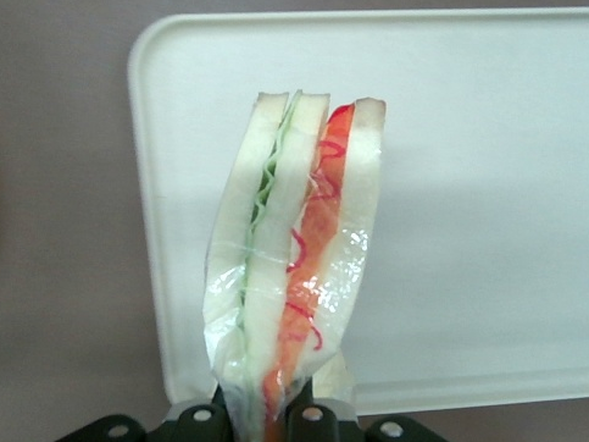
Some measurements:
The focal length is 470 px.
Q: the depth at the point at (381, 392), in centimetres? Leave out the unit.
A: 33.7
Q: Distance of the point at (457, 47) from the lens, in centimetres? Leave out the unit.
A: 28.7
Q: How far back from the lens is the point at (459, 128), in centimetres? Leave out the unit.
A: 29.8
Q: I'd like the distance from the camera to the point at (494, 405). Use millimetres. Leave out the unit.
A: 347
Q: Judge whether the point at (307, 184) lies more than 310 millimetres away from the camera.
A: no
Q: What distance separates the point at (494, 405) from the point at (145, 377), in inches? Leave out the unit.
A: 10.0
